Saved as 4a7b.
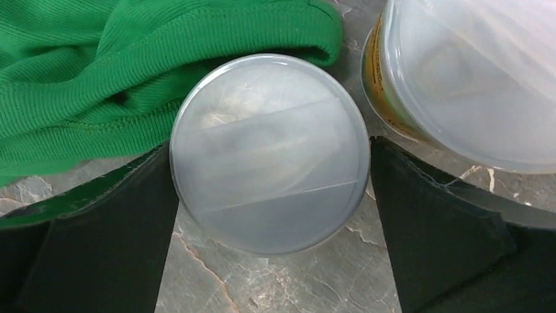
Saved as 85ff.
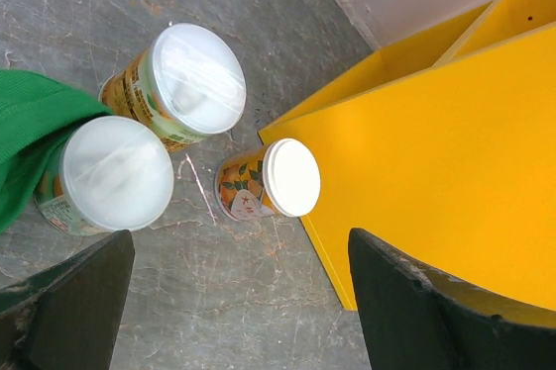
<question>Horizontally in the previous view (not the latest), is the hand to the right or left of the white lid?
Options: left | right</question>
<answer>left</answer>
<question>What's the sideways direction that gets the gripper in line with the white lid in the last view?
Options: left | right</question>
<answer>left</answer>
